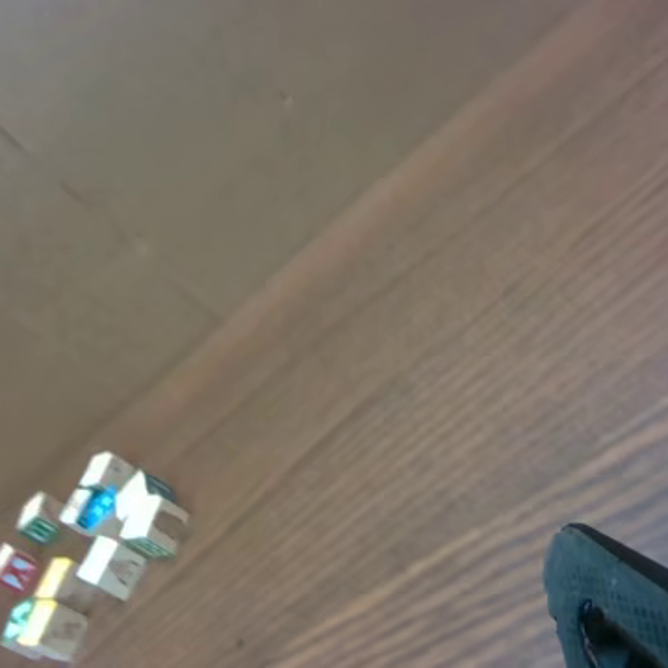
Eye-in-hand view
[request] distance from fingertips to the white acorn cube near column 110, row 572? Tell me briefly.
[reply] Looks like 36 cm.
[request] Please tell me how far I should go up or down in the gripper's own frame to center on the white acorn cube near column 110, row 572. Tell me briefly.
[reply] Go 25 cm down.
